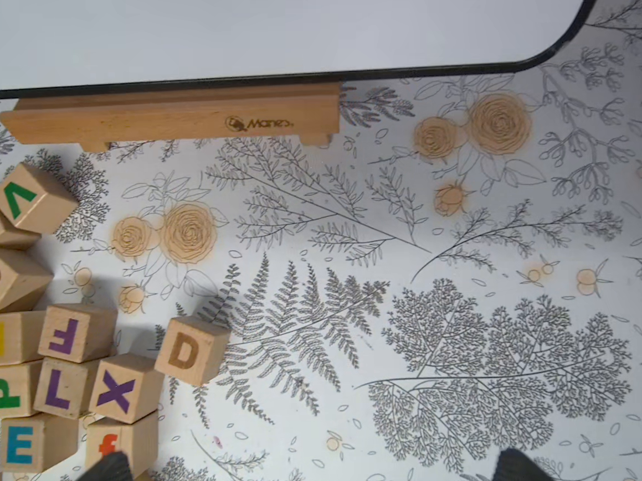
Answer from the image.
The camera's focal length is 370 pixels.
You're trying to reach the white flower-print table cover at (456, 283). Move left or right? I'm going with right.
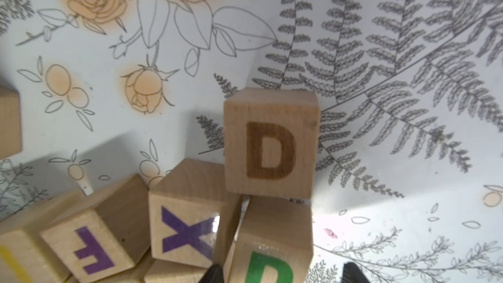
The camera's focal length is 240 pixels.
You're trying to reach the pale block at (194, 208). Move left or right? I'm going with left.
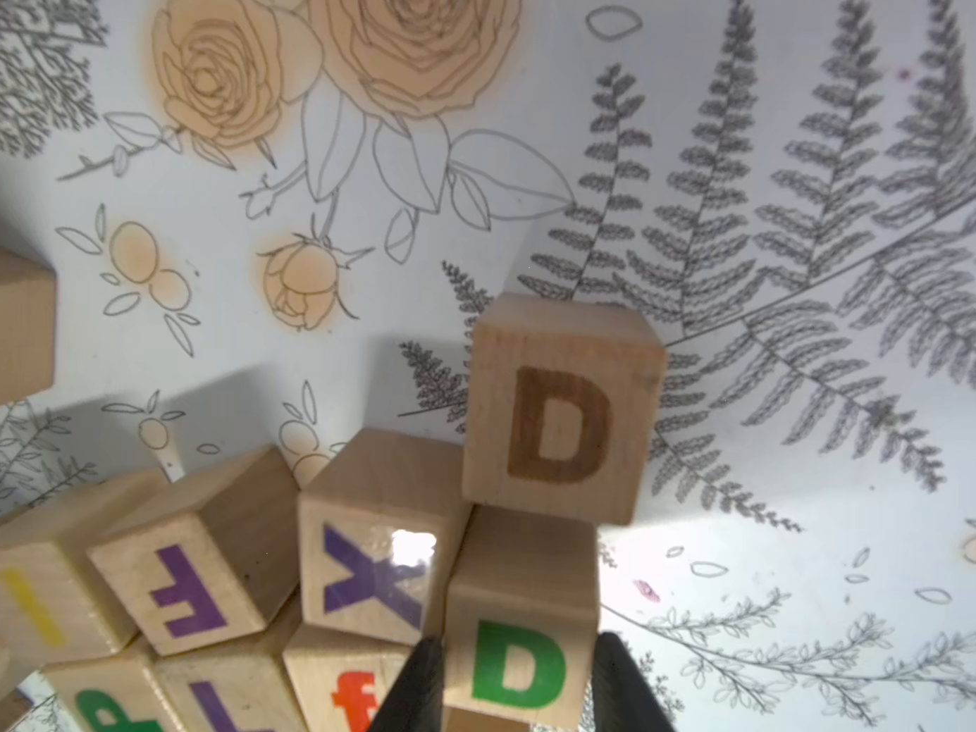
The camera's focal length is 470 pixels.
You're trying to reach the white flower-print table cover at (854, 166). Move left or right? I'm going with right.
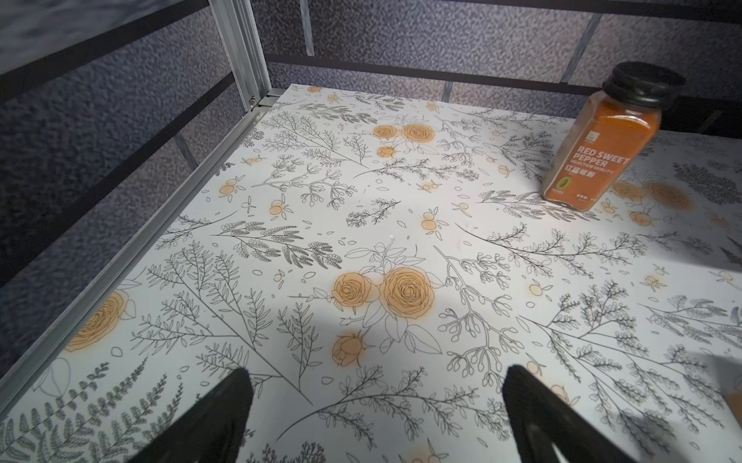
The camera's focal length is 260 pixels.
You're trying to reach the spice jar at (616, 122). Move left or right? I'm going with right.
